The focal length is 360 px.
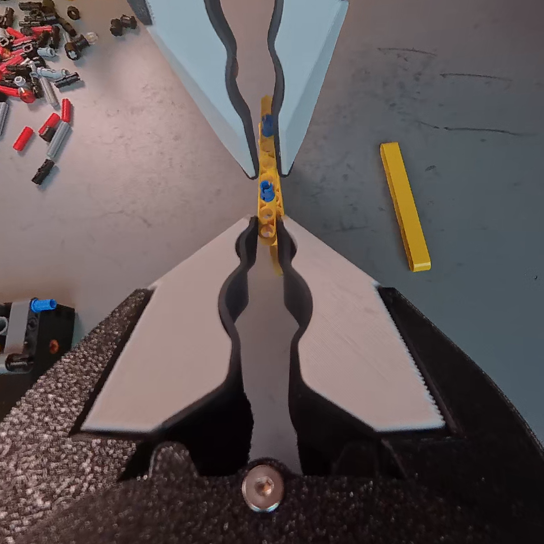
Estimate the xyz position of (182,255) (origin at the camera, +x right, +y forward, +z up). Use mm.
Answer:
(-47, 190, 9)

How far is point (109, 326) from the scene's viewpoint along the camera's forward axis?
0.085 m

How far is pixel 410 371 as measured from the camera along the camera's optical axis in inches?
2.96

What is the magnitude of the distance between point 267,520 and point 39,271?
0.192 metres

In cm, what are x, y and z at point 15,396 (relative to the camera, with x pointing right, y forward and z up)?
(-10.6, 15.3, -5.1)

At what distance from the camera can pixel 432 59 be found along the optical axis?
0.210m

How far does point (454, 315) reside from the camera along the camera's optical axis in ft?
0.553

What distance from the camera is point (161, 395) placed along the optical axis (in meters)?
0.070

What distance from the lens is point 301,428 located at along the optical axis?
80mm

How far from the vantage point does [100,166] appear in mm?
211

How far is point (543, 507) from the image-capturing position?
0.181ft

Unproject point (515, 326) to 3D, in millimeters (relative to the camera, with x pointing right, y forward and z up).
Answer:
(109, 164, -24)

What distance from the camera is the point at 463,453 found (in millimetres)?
61
